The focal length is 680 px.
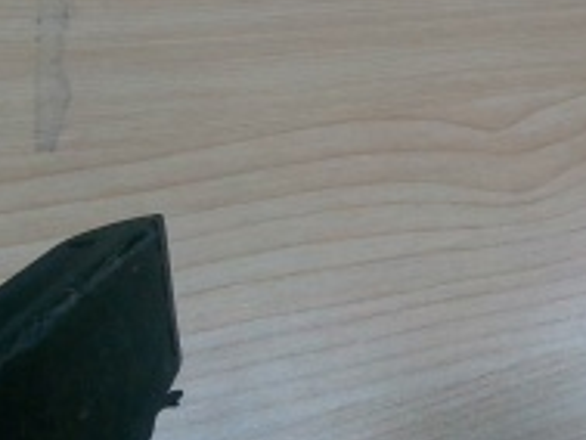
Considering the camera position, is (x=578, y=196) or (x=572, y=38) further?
(x=572, y=38)

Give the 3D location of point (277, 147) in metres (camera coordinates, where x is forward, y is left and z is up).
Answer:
(0.189, 0.003, 0.020)

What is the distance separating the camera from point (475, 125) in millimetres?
191

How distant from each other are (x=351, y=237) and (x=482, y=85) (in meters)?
0.074

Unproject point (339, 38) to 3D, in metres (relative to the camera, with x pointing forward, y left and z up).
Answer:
(0.223, -0.016, 0.060)

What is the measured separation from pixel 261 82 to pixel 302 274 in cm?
7.5

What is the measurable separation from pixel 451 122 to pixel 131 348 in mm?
134

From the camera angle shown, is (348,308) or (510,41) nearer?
(348,308)

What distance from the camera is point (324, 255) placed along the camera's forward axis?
162 mm

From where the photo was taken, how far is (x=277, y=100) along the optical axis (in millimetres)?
203

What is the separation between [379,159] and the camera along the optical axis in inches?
7.22

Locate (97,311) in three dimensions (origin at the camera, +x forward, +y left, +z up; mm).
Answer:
(76, 20, -10)

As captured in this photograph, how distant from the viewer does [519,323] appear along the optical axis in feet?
0.475

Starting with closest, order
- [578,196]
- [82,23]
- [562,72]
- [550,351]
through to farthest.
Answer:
[550,351], [578,196], [562,72], [82,23]

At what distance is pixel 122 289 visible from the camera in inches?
3.16

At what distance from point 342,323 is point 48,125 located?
0.103 m

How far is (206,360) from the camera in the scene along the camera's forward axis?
145mm

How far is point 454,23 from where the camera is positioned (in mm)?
228

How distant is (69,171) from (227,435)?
0.087 meters

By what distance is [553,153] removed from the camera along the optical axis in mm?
181

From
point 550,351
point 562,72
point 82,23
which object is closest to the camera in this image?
point 550,351

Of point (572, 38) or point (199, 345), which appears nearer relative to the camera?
point (199, 345)
